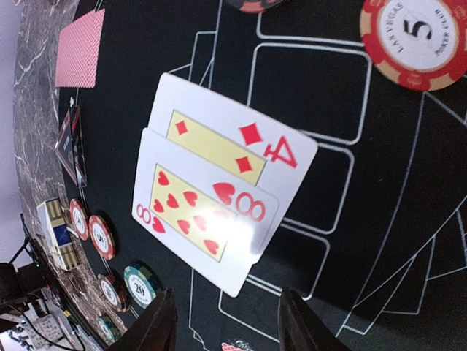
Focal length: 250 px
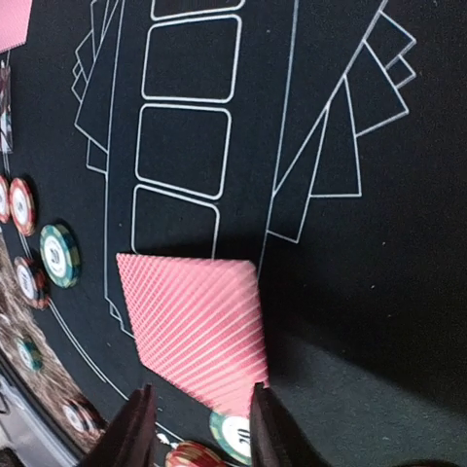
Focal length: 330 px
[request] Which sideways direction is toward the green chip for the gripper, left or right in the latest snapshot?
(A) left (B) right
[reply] A
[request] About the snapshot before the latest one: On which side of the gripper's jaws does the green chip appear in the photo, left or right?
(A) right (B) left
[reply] B
